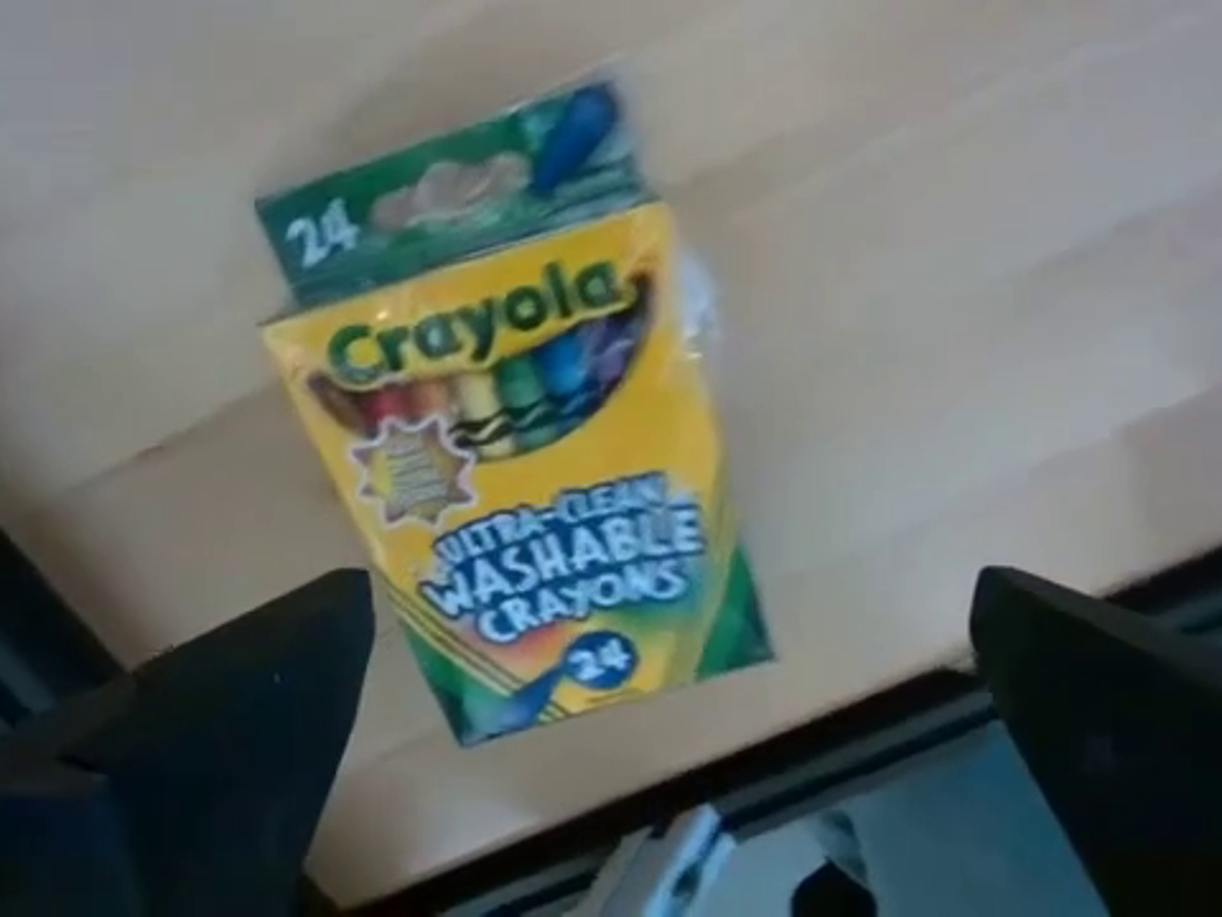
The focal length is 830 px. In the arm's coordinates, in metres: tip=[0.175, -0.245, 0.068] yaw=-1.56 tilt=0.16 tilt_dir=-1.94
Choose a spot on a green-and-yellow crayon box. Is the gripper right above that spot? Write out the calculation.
Green-and-yellow crayon box: at (497, 385)
Where the gripper would land: (609, 479)
Offset right in the image ≈ -0.019 m
Offset up in the image ≈ 0.017 m
Image right, in the arm's axes = (cos(yaw), sin(yaw)) = (cos(-1.56), sin(-1.56)) = (0.011, -1.000)
Image up, in the arm's axes = (-sin(yaw), cos(yaw)) = (1.000, 0.011)
Move = offset right × image right + offset up × image up = -0.019 × (0.011, -1.000) + 0.017 × (1.000, 0.011) = (0.017, 0.019) m
Goal = tip + move = (0.175, -0.245) + (0.017, 0.019) = (0.192, -0.226) m
Length of the move = √(0.017² + 0.019²) = 0.025 m
Lined up (within 0.02 m)? 0.025 ≥ 0.02, so no
